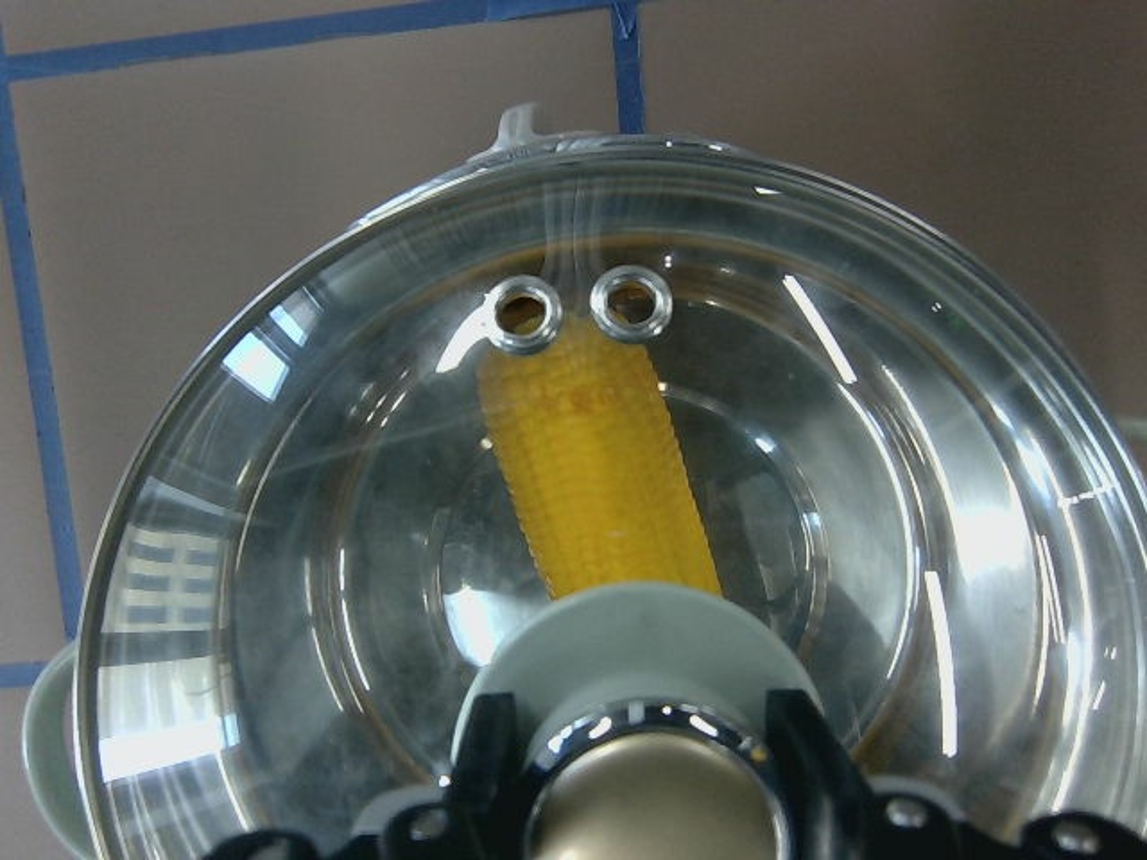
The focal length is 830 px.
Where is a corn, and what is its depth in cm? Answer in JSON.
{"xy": [579, 429], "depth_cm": 22.1}
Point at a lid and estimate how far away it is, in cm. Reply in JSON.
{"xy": [914, 493], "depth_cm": 23.6}
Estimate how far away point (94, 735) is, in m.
0.186
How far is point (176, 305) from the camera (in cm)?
31.9
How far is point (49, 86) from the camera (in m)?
0.314
